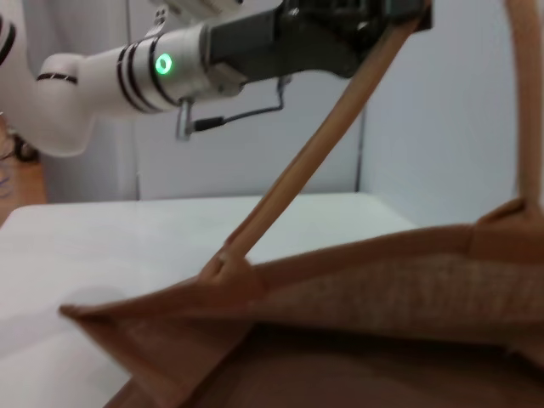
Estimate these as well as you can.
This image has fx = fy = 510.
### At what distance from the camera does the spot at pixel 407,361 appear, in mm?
Roughly 421 millimetres from the viewpoint.

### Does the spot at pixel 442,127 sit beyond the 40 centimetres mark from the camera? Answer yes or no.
Yes.

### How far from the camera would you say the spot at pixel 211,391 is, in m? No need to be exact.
The spot at pixel 211,391 sits about 0.38 metres away.

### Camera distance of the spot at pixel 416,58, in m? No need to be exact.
Around 0.76 metres.

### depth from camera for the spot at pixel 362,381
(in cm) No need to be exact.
About 39 centimetres from the camera.

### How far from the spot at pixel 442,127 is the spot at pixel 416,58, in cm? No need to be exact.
13 centimetres

